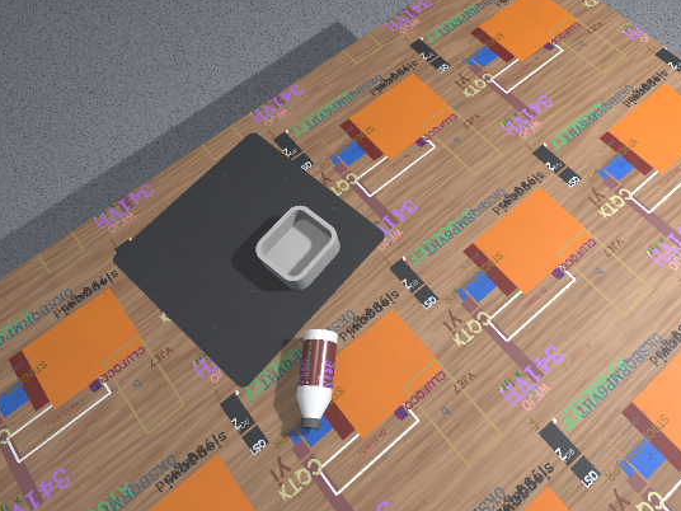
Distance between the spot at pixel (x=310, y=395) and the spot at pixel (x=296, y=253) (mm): 246
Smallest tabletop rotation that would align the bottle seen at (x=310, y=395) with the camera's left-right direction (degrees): 84
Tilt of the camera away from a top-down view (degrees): 23
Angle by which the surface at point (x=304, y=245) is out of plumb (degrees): 90
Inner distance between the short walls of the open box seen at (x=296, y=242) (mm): 99
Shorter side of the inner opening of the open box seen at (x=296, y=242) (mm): 84
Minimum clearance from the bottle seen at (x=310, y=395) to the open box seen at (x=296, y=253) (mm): 79
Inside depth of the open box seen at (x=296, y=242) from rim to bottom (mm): 38
